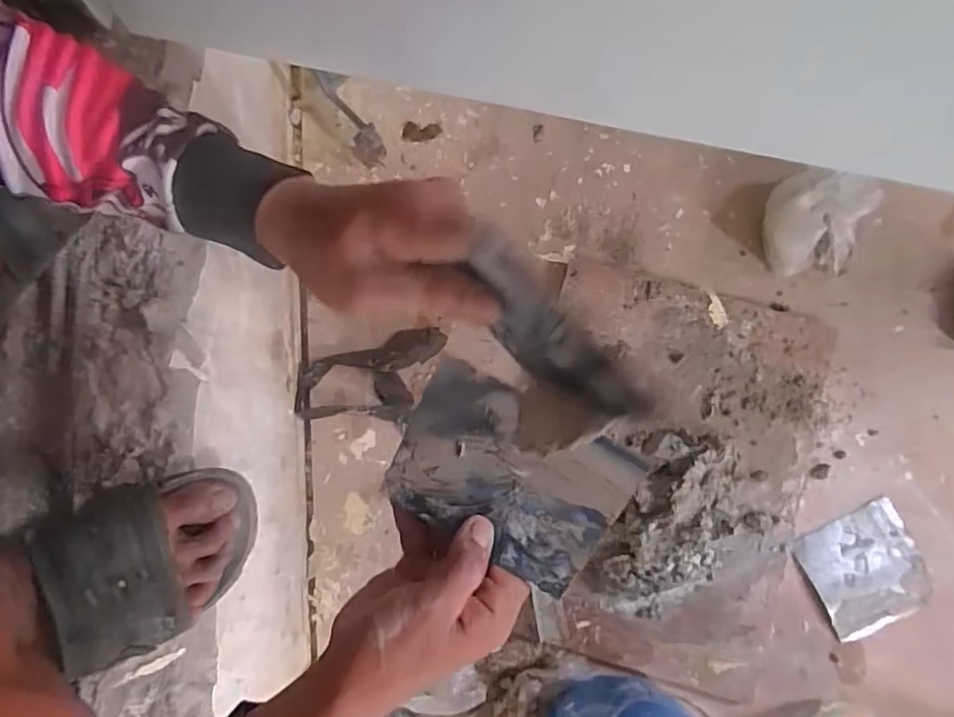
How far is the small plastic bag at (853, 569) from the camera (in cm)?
72.9
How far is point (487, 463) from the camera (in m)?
0.349
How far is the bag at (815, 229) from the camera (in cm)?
76.6
